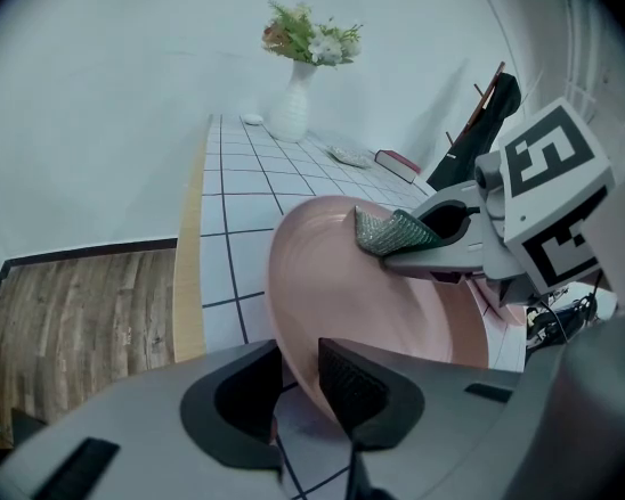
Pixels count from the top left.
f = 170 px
Calculate the distance from pixel 341,226 to pixel 444,298. (in centimetres)
Answer: 16.0 cm
Which is farther from the spot the photo was taken from, pixel 444,298 or pixel 362,314?
Answer: I think pixel 444,298.
What is the distance between the camera and pixel 341,226 in centimetres?
Answer: The depth is 19.5 cm.
